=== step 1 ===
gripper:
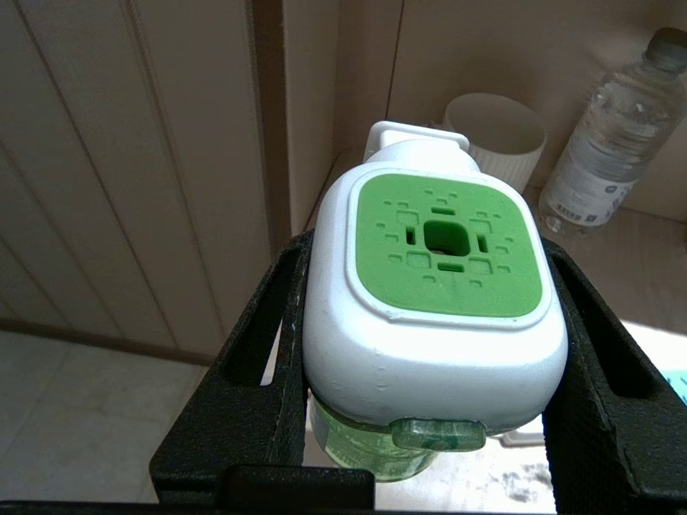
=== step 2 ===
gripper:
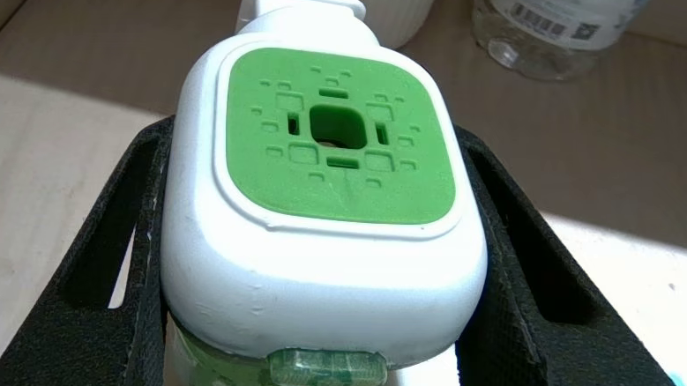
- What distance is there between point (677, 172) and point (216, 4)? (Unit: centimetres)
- 25 cm.
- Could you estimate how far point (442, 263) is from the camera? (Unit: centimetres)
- 8 cm.
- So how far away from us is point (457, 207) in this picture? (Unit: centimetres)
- 9 cm.
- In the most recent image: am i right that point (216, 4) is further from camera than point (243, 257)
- Yes.
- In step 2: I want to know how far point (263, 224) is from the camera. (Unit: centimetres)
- 8 cm.
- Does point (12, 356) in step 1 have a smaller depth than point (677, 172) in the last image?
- No.
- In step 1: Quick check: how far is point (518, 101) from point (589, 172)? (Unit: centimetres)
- 10 cm.
